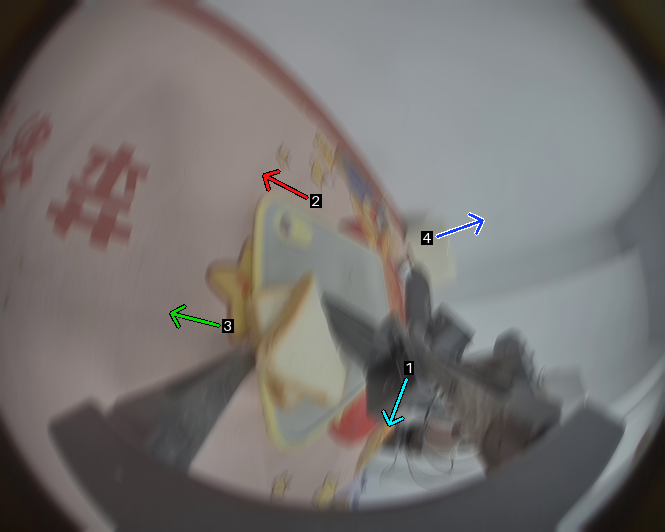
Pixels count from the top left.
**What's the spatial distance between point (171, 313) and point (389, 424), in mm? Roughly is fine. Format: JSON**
{"result_mm": 348}

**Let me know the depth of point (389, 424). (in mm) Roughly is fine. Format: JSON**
{"result_mm": 238}

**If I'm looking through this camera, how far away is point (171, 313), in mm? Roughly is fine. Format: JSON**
{"result_mm": 69}

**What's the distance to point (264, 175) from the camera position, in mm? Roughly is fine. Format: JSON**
{"result_mm": 140}

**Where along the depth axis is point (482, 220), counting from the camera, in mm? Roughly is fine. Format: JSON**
{"result_mm": 691}

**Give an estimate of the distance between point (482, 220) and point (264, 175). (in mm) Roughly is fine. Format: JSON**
{"result_mm": 947}

